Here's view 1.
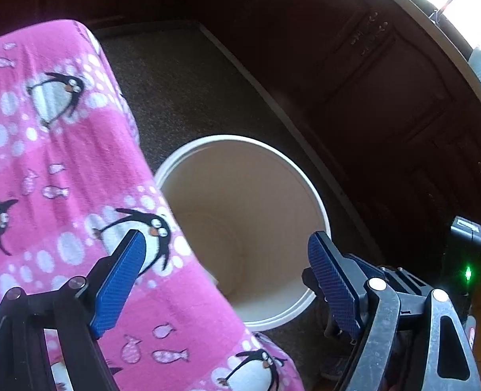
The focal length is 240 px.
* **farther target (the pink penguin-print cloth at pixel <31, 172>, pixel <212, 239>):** pixel <212, 239>
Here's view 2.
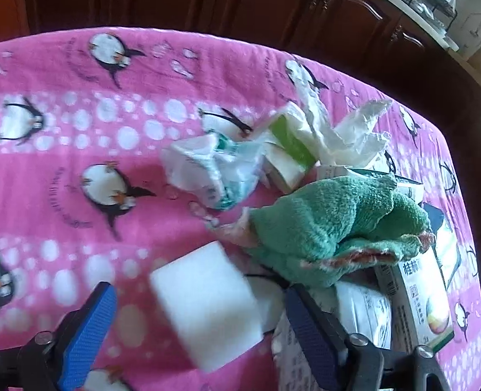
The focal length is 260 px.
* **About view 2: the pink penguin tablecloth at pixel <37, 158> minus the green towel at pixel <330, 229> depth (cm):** 2.2
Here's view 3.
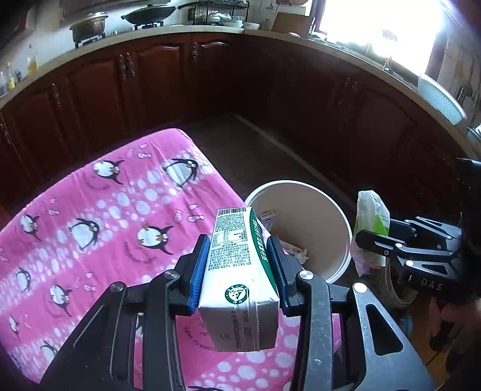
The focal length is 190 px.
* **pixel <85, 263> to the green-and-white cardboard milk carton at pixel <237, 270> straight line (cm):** 25.3
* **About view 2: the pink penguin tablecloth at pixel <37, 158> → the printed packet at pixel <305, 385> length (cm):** 24.1
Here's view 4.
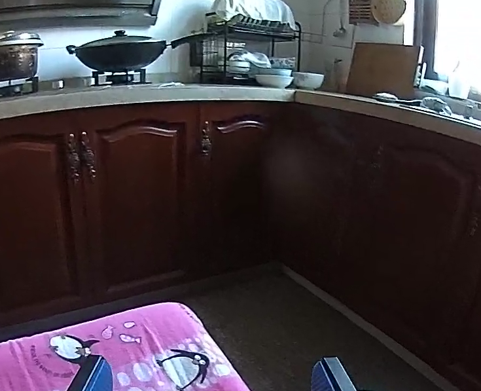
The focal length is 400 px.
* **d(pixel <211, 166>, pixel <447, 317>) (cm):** 92.8
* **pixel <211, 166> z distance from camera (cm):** 142.6
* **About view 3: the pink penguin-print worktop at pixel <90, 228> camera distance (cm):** 21.4
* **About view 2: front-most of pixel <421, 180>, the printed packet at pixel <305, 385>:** printed packet at pixel <305, 385>
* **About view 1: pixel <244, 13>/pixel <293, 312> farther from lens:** pixel <244, 13>
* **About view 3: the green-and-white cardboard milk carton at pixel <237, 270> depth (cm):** 8.2
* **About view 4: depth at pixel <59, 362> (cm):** 37.8
